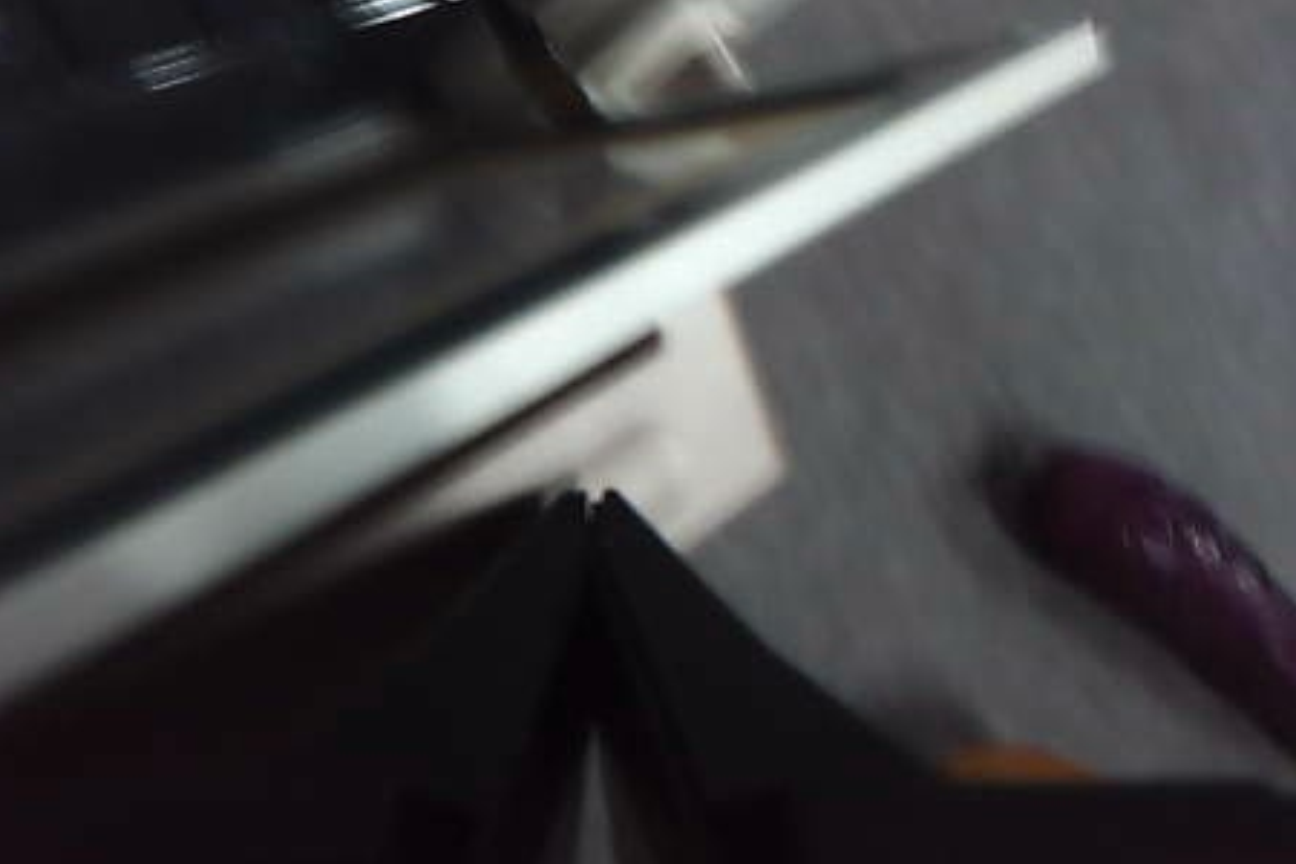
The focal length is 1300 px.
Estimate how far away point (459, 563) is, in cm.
18.8
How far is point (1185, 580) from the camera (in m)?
0.394
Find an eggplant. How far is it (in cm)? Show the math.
Pixel: (1127, 537)
Opposite edges: (1175, 653), (1253, 554)
Apparent size = √((1253 − 1175)² + (653 − 554)²) = 126 px
Real size ≈ 4.0 cm
Distance from the camera = focal length × real size / apparent size = 1300 × 4.0 / 126 = 41.3 cm
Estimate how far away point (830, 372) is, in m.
0.400
